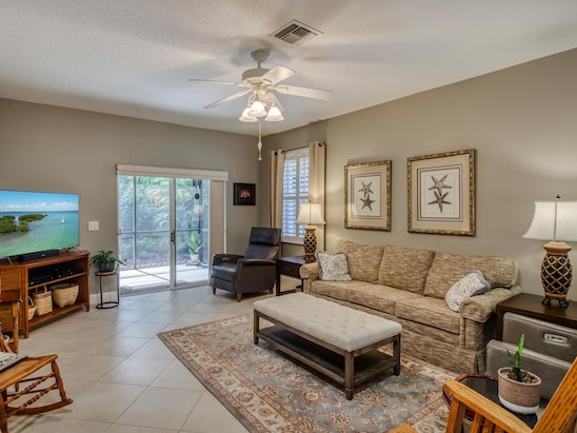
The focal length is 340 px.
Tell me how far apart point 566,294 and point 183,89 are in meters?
4.25

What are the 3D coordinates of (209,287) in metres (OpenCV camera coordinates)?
(-1.39, 1.23, 5.81)

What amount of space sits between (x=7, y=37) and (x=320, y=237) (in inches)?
169

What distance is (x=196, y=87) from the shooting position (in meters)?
3.83

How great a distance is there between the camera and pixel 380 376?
2.82 metres

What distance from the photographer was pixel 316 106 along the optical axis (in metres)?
4.64

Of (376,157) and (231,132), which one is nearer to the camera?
(376,157)

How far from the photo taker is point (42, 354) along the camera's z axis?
3.08m

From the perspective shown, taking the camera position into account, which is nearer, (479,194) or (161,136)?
(479,194)

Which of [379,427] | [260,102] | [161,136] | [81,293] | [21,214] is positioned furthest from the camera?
[161,136]

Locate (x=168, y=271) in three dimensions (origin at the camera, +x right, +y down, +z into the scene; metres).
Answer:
(-2.02, 0.92, 5.58)

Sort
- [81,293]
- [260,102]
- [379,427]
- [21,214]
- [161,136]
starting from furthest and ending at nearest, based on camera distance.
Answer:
[161,136] → [81,293] → [21,214] → [260,102] → [379,427]

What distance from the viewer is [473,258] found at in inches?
140

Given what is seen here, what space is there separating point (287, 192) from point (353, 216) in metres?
1.50

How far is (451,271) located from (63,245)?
4574 mm

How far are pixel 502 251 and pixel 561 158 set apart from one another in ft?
3.19

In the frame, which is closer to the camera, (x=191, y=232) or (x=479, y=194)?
(x=479, y=194)

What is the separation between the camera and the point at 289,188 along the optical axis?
597 cm

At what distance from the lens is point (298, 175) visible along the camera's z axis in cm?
581

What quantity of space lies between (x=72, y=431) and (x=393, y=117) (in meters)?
4.42

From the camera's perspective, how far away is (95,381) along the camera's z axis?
2.61 meters

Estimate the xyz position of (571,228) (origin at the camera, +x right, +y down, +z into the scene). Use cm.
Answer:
(216, 9, 271)

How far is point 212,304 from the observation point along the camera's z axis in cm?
478
